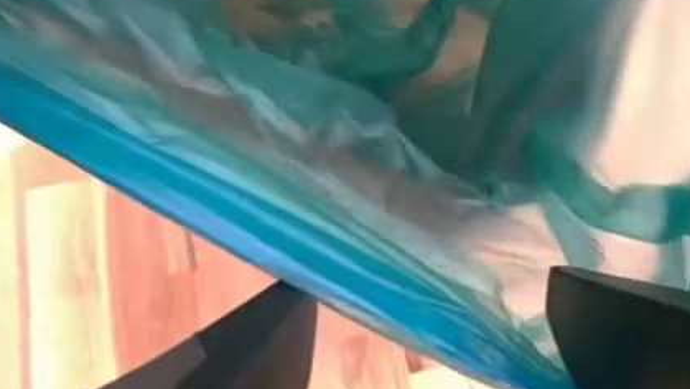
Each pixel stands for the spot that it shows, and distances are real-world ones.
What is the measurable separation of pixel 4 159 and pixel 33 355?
143mm

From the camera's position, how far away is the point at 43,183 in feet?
1.261

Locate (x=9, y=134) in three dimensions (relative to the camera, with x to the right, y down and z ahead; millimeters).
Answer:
(-243, -44, 400)

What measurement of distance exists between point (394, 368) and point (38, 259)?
24.5 centimetres

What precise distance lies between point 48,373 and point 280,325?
32.1 cm

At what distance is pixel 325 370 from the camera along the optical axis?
0.331 meters

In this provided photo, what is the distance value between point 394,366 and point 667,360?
0.908 ft

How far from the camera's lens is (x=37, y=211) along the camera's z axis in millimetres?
378

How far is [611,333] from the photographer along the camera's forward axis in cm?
7.8

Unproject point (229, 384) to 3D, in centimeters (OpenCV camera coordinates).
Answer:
(-1.4, 2.4, 6.8)

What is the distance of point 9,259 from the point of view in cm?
36.6

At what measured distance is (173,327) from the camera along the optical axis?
0.345 metres

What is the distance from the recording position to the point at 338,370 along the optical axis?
0.331m

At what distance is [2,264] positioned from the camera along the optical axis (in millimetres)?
365

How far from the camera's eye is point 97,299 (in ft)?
1.162

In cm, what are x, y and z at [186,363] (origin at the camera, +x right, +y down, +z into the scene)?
(-2.0, 2.2, 7.0)

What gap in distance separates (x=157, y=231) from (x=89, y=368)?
0.093 meters
